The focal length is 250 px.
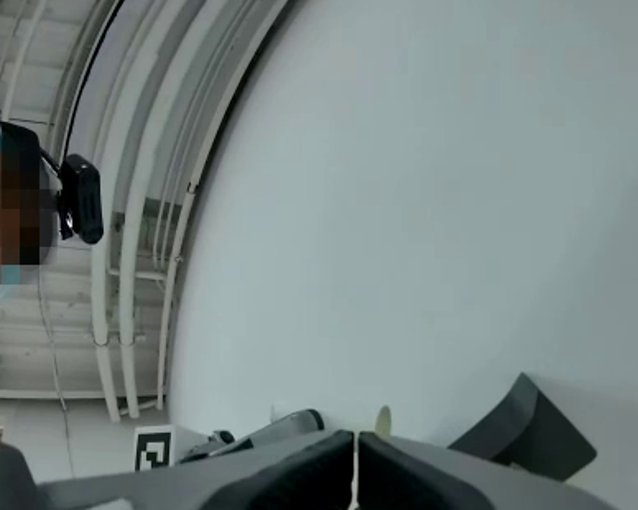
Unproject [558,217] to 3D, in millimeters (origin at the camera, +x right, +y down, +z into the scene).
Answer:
(200, -44, 158)

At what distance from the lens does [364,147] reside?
383 millimetres

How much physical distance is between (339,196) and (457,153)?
192 millimetres

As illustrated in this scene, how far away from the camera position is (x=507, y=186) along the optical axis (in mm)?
201

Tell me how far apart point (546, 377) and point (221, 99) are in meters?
1.44

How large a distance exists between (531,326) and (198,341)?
3.668 feet

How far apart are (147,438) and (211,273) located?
80.3cm

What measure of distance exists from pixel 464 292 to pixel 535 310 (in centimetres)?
6.8

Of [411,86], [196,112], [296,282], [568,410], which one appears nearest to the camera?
[568,410]

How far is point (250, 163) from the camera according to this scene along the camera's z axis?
82.4 cm

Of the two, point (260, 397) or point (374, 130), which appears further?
point (260, 397)

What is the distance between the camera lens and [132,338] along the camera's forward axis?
1467 mm

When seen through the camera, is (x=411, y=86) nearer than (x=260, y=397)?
Yes

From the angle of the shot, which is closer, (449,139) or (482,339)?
(482,339)

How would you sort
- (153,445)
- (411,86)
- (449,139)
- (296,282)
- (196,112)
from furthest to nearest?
1. (196,112)
2. (296,282)
3. (411,86)
4. (449,139)
5. (153,445)

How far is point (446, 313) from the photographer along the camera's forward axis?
0.22 m

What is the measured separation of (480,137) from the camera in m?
0.23

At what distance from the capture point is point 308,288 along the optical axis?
41.1 cm

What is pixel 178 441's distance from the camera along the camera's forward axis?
0.583 ft

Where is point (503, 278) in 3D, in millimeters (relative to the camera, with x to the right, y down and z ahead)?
(164, 15, 185)

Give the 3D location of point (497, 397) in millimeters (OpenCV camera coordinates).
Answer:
(155, 119, 157)

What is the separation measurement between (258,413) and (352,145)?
0.56 m

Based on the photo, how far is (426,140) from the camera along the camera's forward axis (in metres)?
0.29
